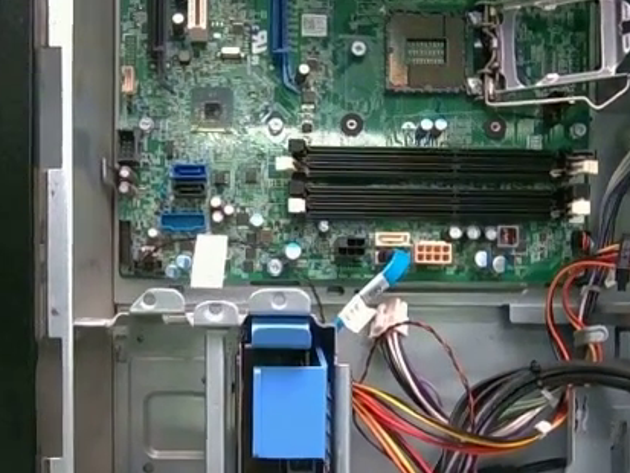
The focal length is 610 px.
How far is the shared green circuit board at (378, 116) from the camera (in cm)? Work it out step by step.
Physical size ~ 24.1 cm
Edges: (120, 115), (588, 118)
Size in pixels = sqrt((588 - 120)**2 + (118 - 115)**2) = 468 px
Distance = focal length * physical size / size in pixels = 610 * 24.1 / 468 = 31.4 cm
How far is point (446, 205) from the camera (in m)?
0.30
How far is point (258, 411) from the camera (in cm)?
16.9
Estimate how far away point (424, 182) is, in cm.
30.6
